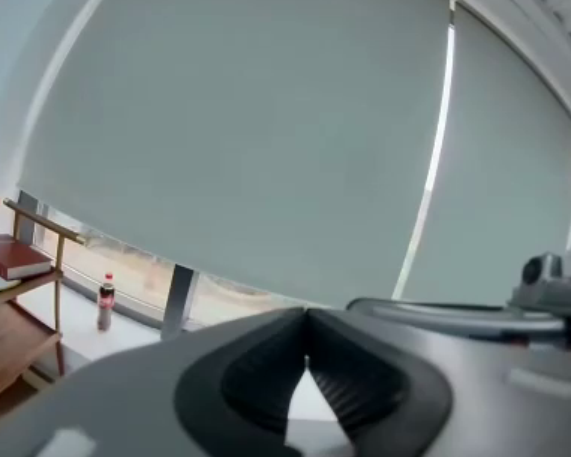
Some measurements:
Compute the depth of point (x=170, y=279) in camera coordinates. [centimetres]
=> Approx. 100cm.
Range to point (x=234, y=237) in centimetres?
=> Approx. 78cm.
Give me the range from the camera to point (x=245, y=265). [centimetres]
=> Approx. 80cm.
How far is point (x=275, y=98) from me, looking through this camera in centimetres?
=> Approx. 73cm.
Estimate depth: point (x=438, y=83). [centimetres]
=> Approx. 78cm.
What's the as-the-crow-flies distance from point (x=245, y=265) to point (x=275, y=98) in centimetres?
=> Approx. 61cm.
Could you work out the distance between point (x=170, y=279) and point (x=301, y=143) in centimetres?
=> Approx. 84cm.
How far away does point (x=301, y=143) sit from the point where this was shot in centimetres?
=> Approx. 76cm.
